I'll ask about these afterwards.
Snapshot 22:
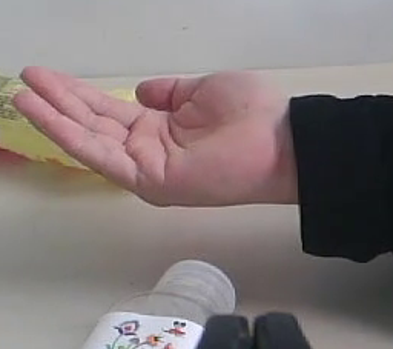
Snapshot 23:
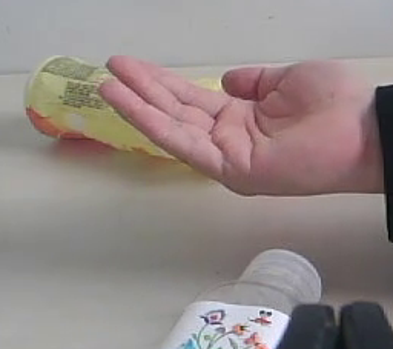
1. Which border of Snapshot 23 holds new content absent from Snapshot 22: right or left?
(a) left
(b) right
a
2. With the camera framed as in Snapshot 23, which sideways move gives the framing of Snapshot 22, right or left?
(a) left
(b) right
b
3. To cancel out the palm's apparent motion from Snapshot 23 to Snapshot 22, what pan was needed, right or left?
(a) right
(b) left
b
